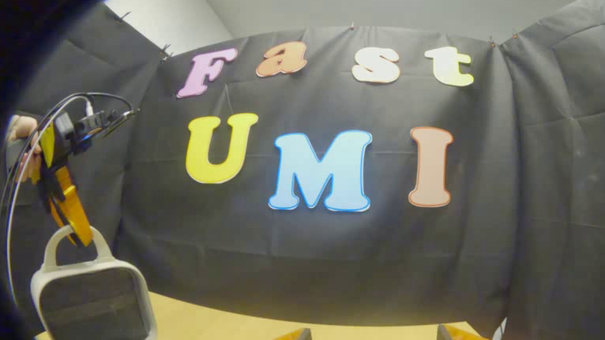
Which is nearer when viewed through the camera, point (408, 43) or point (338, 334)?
point (338, 334)

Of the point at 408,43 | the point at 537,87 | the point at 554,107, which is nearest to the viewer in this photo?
the point at 554,107

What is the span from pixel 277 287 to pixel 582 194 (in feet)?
3.317

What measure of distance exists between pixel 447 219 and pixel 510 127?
472mm

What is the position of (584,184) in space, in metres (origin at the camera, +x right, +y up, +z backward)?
(0.740, 0.011, -0.363)

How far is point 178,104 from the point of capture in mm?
1080

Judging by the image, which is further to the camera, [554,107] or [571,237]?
[554,107]

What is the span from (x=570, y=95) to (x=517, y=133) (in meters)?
0.288

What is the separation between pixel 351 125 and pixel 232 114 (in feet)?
1.556

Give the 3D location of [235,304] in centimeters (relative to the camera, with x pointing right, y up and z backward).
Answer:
(-27.7, -51.9, -78.1)

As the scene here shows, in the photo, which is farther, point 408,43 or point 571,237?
point 408,43

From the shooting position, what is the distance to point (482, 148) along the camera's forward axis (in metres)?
0.698

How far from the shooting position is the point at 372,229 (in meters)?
0.734

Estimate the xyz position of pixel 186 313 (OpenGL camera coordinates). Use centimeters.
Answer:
(-40.2, -45.3, -60.5)

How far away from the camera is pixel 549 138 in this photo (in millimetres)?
522

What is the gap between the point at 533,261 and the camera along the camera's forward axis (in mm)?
480

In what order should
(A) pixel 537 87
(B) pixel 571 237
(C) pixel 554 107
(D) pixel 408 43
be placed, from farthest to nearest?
(D) pixel 408 43
(A) pixel 537 87
(C) pixel 554 107
(B) pixel 571 237

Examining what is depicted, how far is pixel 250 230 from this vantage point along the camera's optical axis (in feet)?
2.723

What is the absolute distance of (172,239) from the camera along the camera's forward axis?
0.905 metres

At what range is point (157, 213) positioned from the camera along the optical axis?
95.2 cm

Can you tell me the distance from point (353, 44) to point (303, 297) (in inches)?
43.45

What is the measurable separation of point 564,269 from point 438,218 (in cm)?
45.0

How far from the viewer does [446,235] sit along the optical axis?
66.8 centimetres
